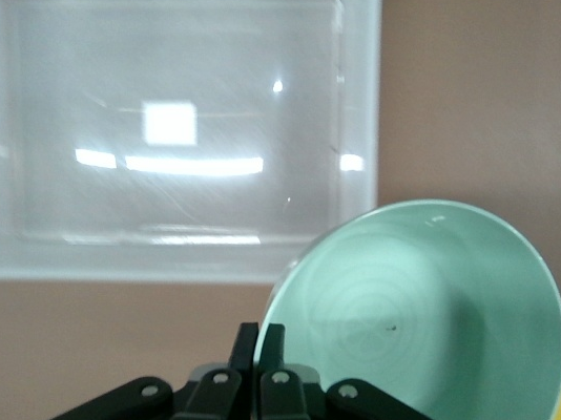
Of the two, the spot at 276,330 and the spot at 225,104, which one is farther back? the spot at 225,104
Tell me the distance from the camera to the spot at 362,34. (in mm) ~290 millimetres
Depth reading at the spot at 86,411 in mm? ~103 millimetres
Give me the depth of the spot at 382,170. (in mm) ~357 millimetres
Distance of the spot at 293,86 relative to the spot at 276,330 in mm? ~255 millimetres
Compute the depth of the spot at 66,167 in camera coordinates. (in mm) ~365 millimetres
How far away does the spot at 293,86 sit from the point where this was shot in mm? ~355 millimetres
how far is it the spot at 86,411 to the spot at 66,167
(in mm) ~311 millimetres
